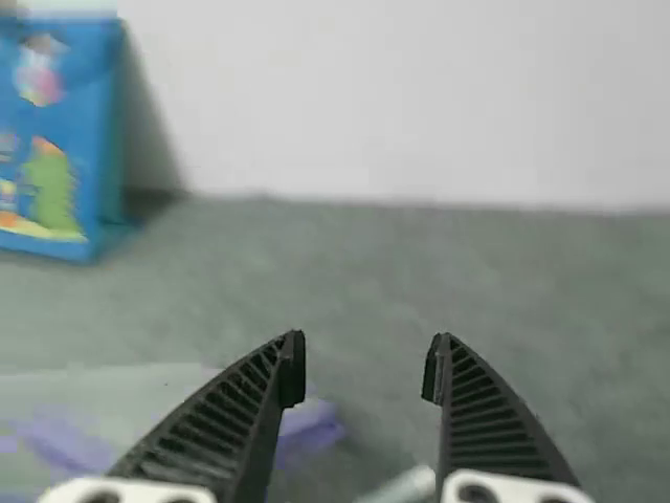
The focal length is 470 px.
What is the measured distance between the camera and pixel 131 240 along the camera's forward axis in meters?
0.541

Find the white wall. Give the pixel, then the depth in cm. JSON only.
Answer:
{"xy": [419, 94], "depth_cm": 43.9}

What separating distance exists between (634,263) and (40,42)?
0.628 meters

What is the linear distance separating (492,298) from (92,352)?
13.39 inches

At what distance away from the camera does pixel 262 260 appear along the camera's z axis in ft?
1.548

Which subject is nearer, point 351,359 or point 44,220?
point 351,359

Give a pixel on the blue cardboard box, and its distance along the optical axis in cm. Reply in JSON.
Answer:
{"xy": [58, 137], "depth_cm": 51.3}

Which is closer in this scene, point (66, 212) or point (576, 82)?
point (576, 82)

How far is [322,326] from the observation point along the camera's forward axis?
38.7cm

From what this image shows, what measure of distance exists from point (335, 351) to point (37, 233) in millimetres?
391

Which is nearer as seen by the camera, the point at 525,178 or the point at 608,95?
the point at 608,95

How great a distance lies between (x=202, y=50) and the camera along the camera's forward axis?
0.480 m

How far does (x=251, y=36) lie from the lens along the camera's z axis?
1.492ft

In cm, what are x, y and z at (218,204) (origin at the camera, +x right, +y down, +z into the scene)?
(-15.4, -5.7, 57.4)

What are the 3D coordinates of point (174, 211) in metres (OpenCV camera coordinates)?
(-0.209, -0.050, 0.579)

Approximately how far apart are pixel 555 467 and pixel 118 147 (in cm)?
54.3

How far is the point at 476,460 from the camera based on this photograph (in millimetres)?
81

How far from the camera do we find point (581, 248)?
1.337 feet

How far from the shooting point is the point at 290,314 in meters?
0.404
